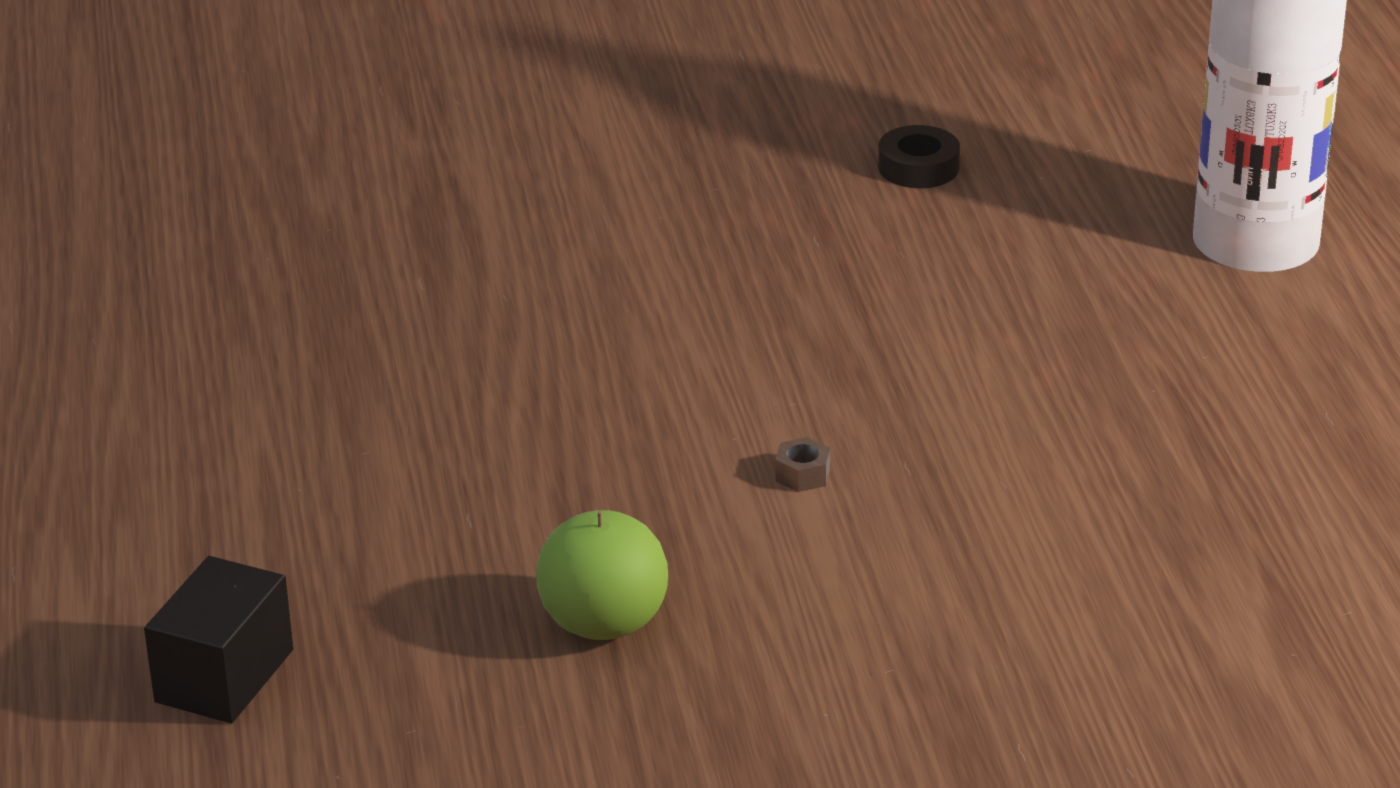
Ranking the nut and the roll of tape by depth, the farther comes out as the roll of tape.
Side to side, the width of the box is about 0.10 metres.
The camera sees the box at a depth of 1.83 metres.
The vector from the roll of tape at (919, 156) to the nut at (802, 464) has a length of 0.39 metres.
